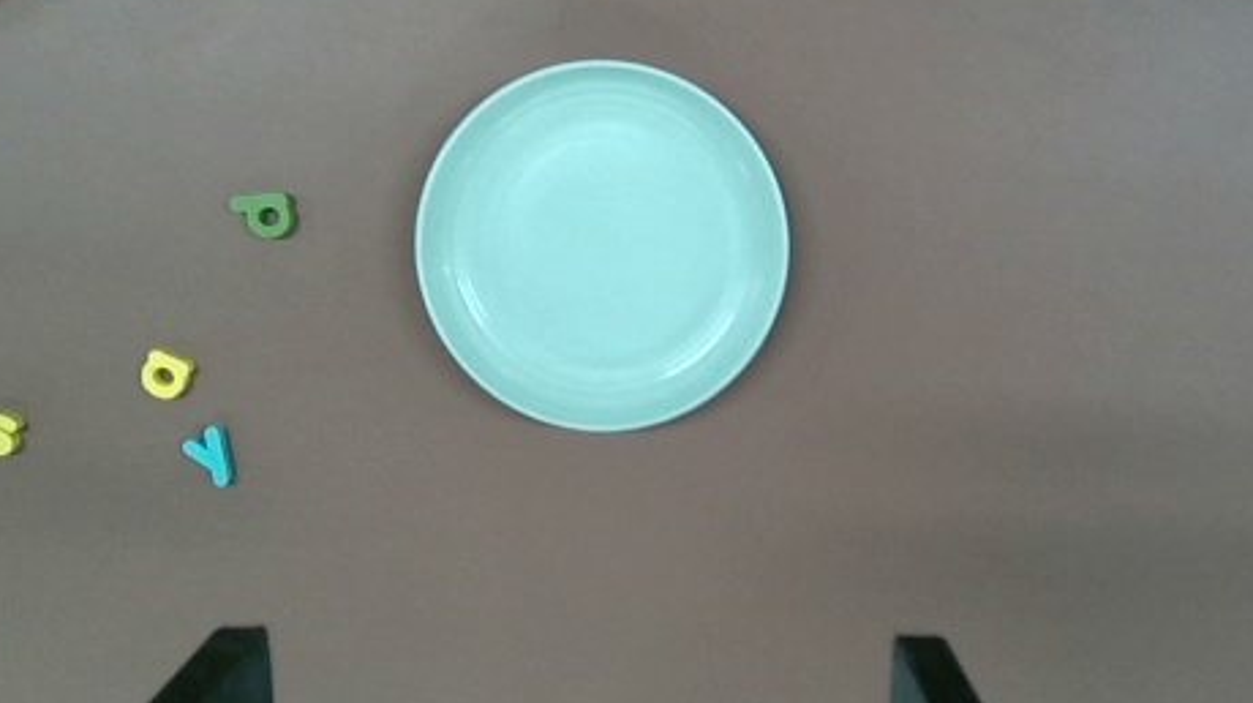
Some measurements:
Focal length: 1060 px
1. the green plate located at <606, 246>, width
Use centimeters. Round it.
20 cm.
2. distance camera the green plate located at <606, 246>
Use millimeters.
585 mm.
